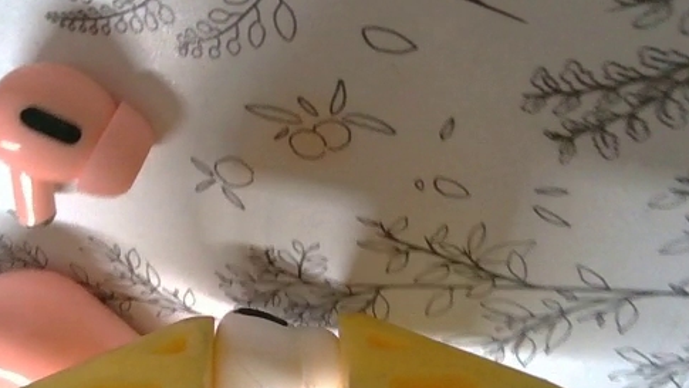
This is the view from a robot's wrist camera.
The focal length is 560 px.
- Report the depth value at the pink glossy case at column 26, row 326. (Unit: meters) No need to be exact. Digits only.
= 0.09
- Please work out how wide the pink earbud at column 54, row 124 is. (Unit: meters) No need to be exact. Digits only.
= 0.02
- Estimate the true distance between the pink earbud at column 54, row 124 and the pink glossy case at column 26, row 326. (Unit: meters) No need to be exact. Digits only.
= 0.04
